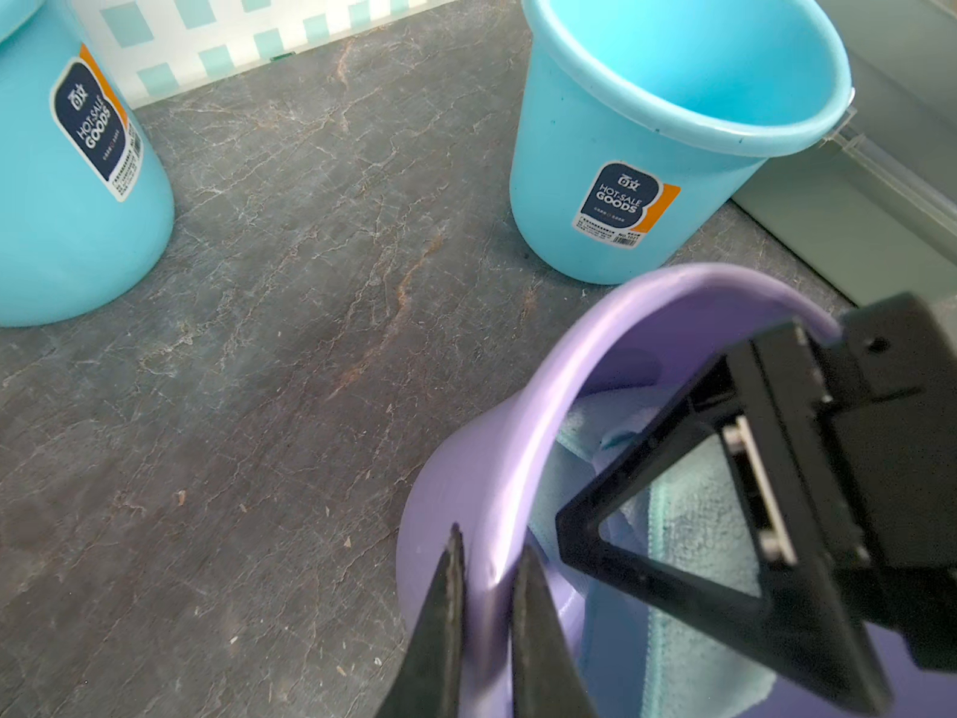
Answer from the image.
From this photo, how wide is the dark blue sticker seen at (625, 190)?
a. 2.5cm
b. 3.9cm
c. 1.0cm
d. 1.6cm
b

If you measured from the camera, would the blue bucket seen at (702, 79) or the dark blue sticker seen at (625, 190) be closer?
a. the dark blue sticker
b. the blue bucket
a

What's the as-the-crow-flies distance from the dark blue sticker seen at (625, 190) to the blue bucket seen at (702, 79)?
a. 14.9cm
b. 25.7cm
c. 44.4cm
a

